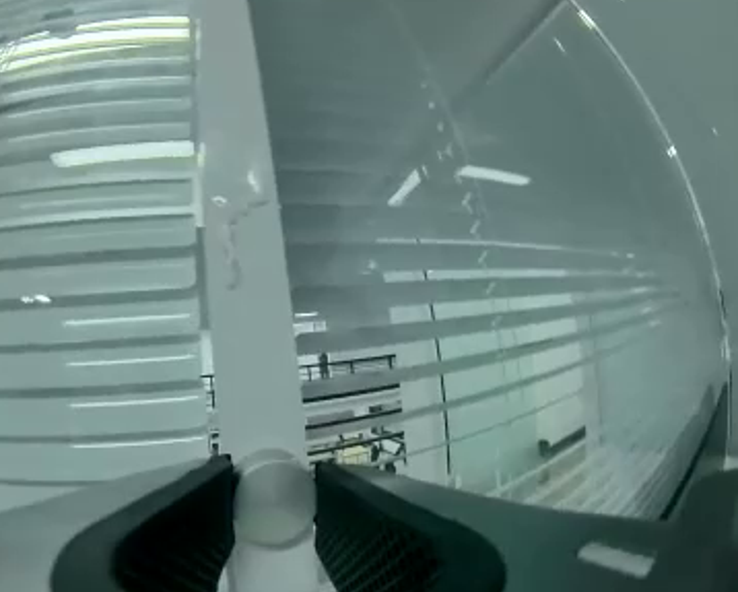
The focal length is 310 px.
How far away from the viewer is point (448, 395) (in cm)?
17.5

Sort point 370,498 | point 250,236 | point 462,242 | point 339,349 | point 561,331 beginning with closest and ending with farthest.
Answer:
point 370,498 < point 250,236 < point 339,349 < point 462,242 < point 561,331

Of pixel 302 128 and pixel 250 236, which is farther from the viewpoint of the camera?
pixel 302 128

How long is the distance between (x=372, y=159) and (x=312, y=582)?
22.1 centimetres

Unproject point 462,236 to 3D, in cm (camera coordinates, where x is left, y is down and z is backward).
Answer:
(-6.2, -3.9, -21.1)

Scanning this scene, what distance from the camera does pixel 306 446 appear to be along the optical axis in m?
0.106

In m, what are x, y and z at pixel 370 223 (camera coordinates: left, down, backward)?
(-0.001, -0.040, -0.176)

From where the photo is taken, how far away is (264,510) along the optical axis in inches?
3.64

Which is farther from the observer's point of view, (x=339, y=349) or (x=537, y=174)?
(x=537, y=174)

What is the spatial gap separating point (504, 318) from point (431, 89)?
0.620 ft

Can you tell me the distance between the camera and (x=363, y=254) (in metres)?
0.168

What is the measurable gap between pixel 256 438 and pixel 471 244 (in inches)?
6.98

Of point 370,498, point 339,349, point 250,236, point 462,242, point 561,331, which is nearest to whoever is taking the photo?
point 370,498

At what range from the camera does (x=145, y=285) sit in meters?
0.113

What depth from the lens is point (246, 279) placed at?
0.108m

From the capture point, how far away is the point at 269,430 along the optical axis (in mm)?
101

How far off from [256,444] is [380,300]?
0.096 meters

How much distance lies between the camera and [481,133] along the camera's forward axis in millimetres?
258

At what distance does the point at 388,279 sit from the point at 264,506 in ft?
0.406

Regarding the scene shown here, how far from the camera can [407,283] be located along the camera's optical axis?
0.584 feet

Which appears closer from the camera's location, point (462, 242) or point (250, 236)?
point (250, 236)

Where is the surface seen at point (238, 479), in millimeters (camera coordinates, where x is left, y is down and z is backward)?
(42, 65, -92)

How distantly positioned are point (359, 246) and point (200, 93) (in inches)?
4.36
